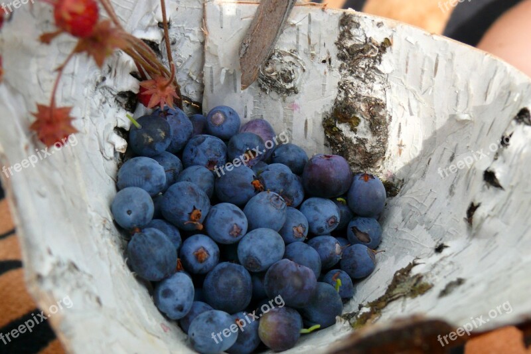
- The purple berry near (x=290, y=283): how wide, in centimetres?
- 1.0 cm
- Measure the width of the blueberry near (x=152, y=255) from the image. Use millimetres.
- 10 mm
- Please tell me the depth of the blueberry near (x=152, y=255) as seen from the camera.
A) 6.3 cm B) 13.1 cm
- B
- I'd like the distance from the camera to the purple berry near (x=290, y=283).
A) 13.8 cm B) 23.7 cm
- A
